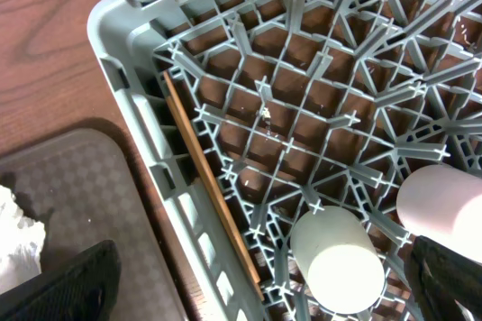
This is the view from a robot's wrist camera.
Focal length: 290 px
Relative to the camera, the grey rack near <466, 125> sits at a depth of 273 mm.
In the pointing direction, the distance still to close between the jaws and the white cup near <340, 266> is 94 mm.
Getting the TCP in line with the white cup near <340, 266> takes 61 mm right and 95 mm down.
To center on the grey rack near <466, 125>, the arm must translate right.
